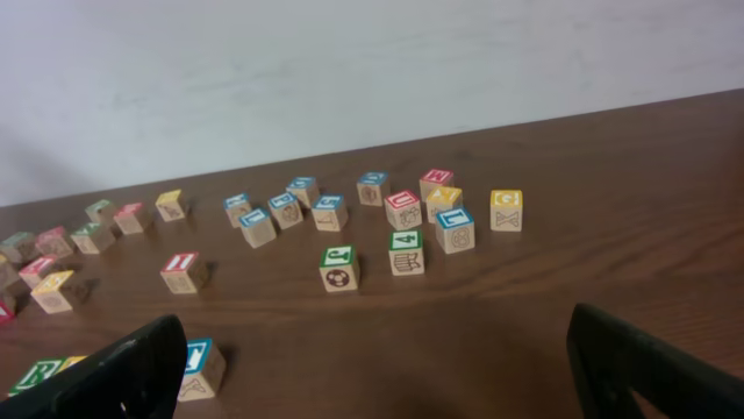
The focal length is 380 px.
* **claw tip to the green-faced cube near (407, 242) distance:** 255 mm
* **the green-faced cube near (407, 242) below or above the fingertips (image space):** Above
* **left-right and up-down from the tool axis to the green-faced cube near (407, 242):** Right by 34 mm, then down by 102 mm
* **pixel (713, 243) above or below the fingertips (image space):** Above
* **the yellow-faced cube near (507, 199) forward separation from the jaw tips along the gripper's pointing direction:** 279 mm
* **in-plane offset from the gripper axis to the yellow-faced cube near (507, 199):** Right by 139 mm, then down by 80 mm
